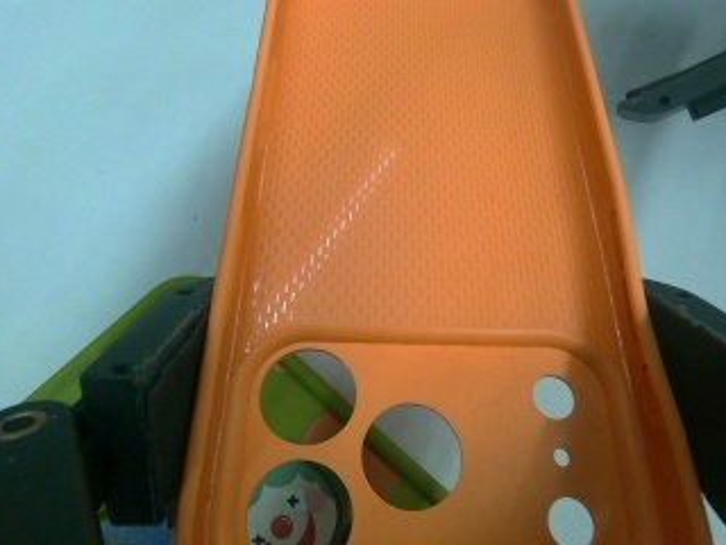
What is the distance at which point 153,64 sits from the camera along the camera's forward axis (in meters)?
0.211

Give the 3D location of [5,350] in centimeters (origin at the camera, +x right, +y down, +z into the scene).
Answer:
(-11.5, 2.5, 16.1)

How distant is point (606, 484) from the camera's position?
73mm

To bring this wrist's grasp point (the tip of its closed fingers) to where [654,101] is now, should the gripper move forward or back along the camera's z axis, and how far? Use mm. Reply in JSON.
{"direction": "forward", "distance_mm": 26}

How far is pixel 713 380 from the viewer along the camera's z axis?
65mm

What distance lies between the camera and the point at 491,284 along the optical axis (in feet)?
0.283

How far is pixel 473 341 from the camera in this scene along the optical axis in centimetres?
8.2

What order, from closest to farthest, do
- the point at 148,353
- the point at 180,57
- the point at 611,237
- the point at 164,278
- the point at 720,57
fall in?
the point at 148,353 < the point at 611,237 < the point at 720,57 < the point at 164,278 < the point at 180,57

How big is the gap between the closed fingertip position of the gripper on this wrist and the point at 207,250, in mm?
96

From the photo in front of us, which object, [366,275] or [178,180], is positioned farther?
[178,180]

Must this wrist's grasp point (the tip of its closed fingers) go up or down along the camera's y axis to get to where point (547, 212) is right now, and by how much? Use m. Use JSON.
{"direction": "up", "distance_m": 0.019}

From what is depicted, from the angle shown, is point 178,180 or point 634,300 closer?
point 634,300

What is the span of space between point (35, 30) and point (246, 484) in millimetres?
230

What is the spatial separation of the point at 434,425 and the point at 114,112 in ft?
0.565

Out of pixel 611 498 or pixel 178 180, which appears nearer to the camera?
pixel 611 498

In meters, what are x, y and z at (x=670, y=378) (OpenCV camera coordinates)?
(0.047, 0.016, 0.073)

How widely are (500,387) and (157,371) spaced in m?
0.051

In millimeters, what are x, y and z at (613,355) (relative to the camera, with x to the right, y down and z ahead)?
(42, 14, 80)

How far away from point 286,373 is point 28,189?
0.121 metres

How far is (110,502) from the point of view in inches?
2.47

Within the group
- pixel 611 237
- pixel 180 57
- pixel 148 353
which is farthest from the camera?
pixel 180 57

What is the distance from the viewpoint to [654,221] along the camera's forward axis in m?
0.195

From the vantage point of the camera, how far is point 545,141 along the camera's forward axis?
0.327ft

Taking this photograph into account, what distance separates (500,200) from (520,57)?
41mm

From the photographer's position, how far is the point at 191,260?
17.7 cm

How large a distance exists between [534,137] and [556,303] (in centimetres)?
3.7

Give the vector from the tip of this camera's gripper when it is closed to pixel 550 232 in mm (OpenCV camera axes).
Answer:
(21, -15, -22)
